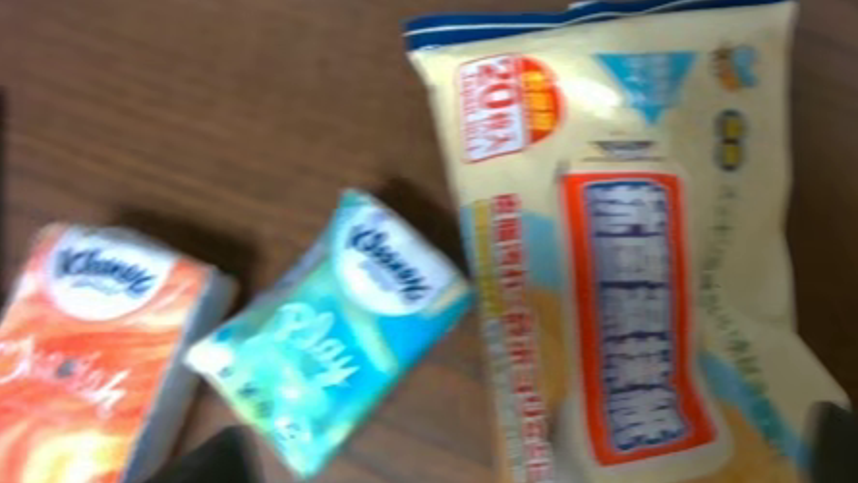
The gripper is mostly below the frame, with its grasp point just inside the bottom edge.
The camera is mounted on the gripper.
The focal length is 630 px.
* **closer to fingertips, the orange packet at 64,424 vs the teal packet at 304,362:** The teal packet
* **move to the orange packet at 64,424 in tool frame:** 12.2 cm to the left / 4.3 cm down / 6.0 cm forward
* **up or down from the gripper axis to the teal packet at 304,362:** Down
